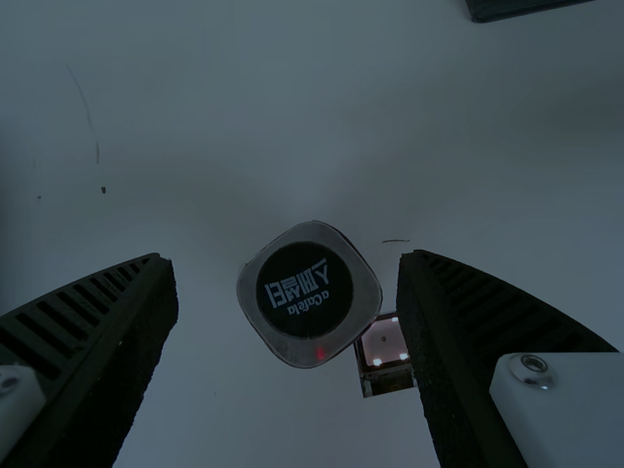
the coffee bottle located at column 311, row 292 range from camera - 14.7 cm
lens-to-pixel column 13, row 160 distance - 34.1 cm
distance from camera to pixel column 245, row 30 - 35.5 cm
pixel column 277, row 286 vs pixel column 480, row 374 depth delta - 7.5 cm
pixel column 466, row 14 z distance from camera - 35.0 cm
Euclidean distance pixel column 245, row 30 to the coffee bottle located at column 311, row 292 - 30.2 cm
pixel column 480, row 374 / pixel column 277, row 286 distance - 8.8 cm
